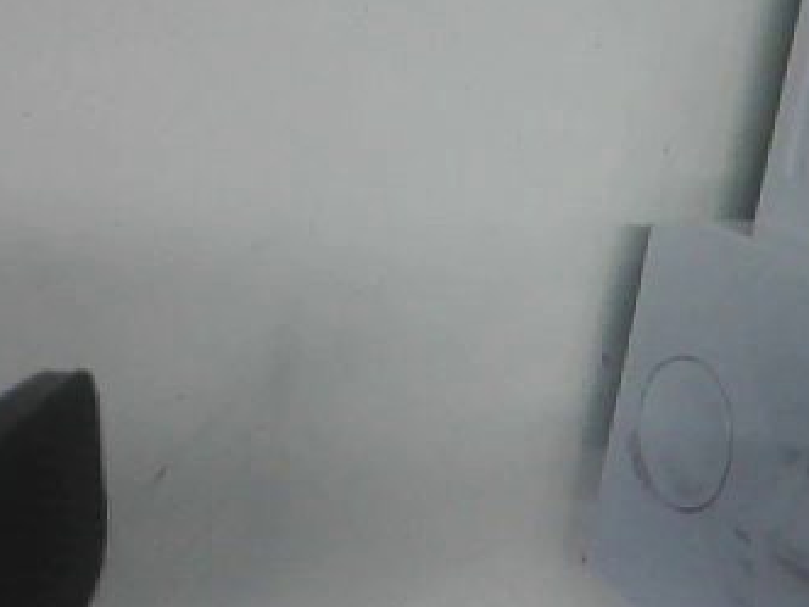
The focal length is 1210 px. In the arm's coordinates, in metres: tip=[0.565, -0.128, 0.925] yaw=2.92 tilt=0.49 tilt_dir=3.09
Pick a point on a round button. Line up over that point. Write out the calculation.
Round button: pixel (683, 437)
Spot straight below the gripper: (137, 80)
Gap right in the image: about 0.114 m
Gap up in the image: about -0.091 m
Image right, in the arm's axes = (cos(yaw), sin(yaw)) = (cos(2.92), sin(2.92)) = (-0.976, 0.220)
Image up, in the arm's axes = (-sin(yaw), cos(yaw)) = (-0.220, -0.976)
Move = gap right * image right + gap up * image up = 0.114 * (-0.976, 0.220) + (-0.091) * (-0.220, -0.976) = (-0.091, 0.114) m
Goal = tip + move = (0.565, -0.128) + (-0.091, 0.114) = (0.474, -0.014) m
Length of the move = sqrt((-0.091)^2 + 0.114^2) = 0.146 m
Already lined up (within 0.02 m)? 0.146 >= 0.02, so no
